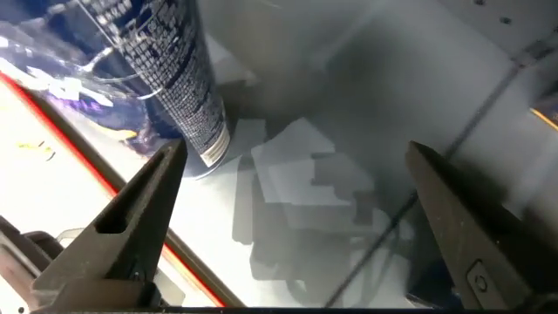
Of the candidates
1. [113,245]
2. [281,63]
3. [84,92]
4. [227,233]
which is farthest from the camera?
[281,63]

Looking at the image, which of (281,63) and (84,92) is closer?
(84,92)

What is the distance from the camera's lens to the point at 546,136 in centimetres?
22.7

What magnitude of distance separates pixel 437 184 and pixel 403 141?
0.463ft

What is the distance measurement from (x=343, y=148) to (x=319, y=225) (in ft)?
0.20

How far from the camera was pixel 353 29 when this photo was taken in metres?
0.25

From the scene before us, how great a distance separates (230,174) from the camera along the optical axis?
0.21m

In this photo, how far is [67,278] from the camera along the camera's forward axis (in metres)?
0.06

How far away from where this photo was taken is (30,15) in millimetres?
65

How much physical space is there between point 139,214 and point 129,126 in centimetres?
5.4

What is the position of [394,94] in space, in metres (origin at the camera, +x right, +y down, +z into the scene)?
(0.097, -0.051, 0.235)

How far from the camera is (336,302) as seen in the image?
0.629 feet

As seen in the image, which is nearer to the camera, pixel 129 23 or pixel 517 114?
pixel 129 23

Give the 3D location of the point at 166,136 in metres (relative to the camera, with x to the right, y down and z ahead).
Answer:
(-0.051, -0.009, 0.130)

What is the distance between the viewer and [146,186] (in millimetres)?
88

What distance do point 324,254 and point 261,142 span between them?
0.09 meters

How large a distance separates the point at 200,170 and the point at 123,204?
0.11m

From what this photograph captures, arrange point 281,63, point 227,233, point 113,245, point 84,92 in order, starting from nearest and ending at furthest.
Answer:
point 113,245 → point 84,92 → point 227,233 → point 281,63

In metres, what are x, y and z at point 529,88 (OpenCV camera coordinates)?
(0.212, -0.057, 0.236)

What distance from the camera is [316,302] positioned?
0.19 m

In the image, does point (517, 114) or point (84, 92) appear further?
point (517, 114)

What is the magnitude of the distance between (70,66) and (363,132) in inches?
7.59

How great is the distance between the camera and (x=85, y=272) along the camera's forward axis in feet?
0.20
